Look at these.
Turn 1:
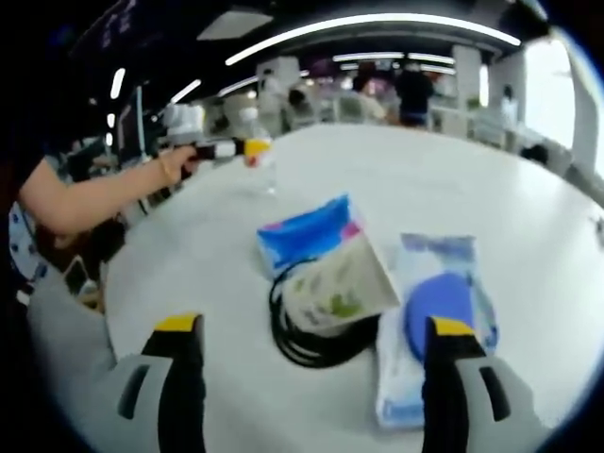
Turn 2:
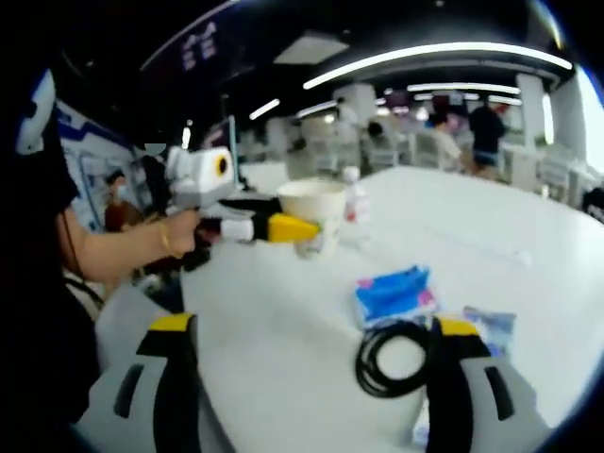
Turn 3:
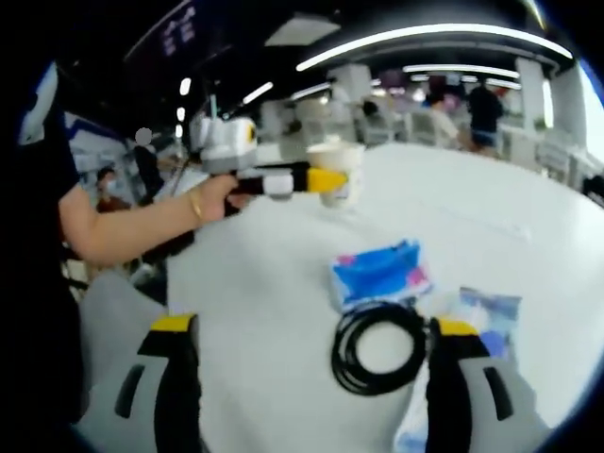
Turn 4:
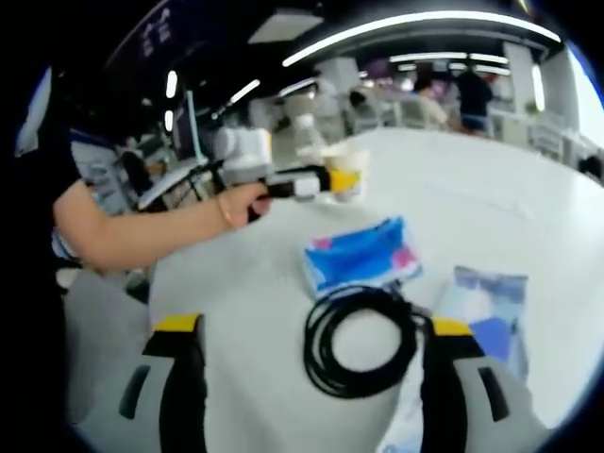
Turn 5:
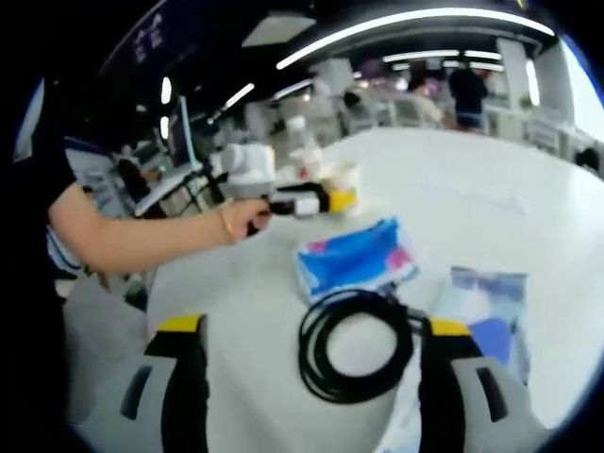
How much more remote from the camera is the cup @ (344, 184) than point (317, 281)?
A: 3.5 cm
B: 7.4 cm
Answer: B: 7.4 cm
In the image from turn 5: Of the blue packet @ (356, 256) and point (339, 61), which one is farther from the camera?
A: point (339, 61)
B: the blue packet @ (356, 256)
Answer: A: point (339, 61)
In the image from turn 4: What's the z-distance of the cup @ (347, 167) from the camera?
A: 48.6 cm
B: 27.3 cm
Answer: B: 27.3 cm
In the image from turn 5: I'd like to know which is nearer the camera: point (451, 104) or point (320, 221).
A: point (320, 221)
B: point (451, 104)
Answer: A: point (320, 221)
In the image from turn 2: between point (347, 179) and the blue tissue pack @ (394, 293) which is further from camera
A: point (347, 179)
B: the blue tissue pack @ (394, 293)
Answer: A: point (347, 179)
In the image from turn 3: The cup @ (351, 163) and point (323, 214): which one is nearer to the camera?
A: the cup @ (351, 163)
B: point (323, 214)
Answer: A: the cup @ (351, 163)
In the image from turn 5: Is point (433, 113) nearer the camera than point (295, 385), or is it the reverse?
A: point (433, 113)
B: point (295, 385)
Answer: B: point (295, 385)
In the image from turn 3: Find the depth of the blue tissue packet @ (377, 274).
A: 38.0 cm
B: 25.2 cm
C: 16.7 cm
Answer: B: 25.2 cm
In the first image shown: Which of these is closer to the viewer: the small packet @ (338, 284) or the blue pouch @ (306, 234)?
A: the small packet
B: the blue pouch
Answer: A: the small packet
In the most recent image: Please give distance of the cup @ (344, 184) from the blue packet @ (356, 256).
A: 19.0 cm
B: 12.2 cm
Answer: B: 12.2 cm
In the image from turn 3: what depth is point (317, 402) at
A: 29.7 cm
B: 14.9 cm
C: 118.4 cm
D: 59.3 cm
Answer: B: 14.9 cm
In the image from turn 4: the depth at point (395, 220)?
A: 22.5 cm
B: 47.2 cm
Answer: A: 22.5 cm
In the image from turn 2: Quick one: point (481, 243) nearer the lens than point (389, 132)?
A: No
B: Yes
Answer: B: Yes
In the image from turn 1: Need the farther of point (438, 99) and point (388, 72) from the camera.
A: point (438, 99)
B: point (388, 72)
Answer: A: point (438, 99)
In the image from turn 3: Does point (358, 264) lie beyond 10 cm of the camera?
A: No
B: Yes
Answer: B: Yes
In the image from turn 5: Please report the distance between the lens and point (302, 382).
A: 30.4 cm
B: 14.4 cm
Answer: B: 14.4 cm
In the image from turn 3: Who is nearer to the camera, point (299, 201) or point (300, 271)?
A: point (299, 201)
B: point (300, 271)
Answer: B: point (300, 271)
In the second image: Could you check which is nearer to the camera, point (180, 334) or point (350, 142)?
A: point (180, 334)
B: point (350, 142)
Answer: A: point (180, 334)
